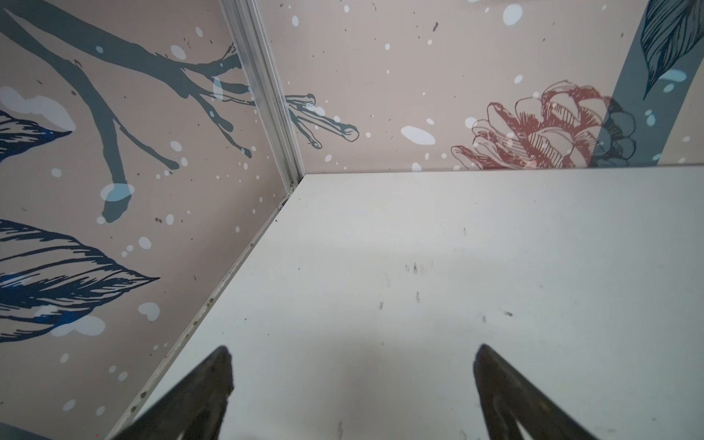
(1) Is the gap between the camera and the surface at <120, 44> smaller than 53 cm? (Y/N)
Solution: Y.
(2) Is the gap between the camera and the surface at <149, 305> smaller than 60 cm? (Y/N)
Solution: Y.
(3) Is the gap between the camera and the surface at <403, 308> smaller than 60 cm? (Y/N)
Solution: Y.
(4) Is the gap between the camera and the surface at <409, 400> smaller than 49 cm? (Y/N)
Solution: Y.
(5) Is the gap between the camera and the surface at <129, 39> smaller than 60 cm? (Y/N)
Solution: Y.
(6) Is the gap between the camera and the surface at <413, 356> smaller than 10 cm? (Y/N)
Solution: N.
